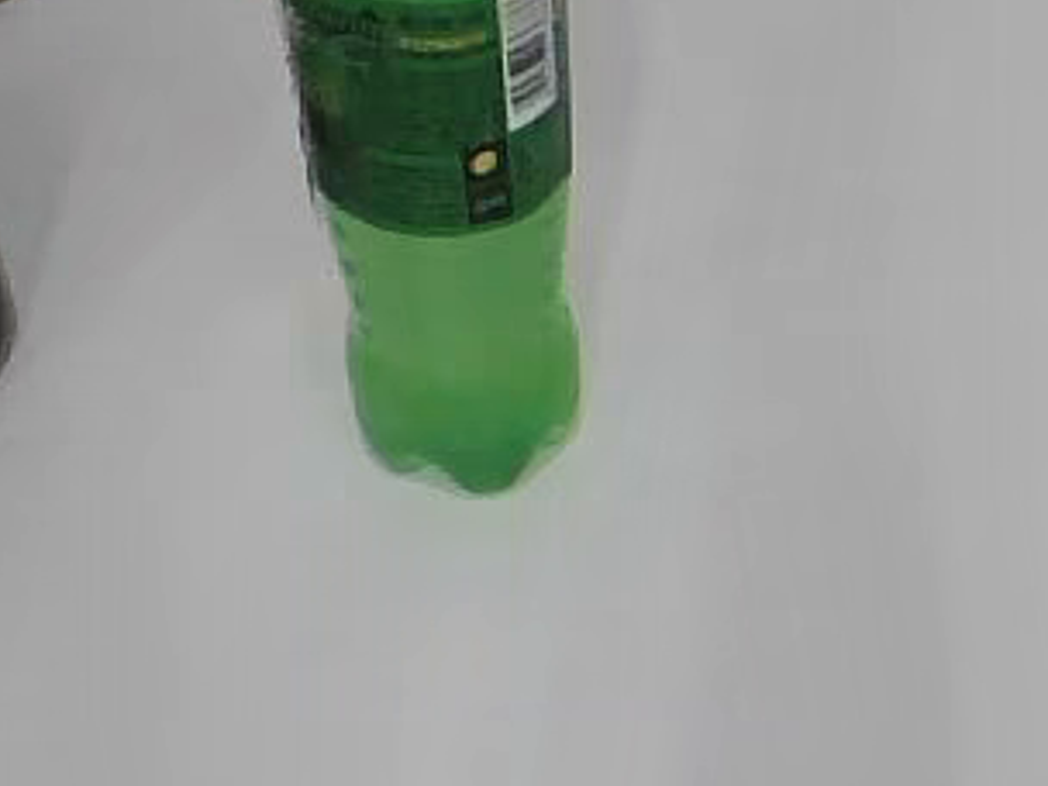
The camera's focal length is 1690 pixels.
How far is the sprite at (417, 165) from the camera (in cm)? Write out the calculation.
True size ≈ 5.7 cm
Edge pixels: (308, 169), (570, 160)
Size in the image = √((570 − 308)² + (169 − 160)²) = 262 px
Depth = focal length × true size ÷ size in the image = 1690 × 5.7 ÷ 262 = 36.8 cm
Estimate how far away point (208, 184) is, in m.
0.505
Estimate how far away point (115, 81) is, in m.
0.530
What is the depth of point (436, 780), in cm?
38.9
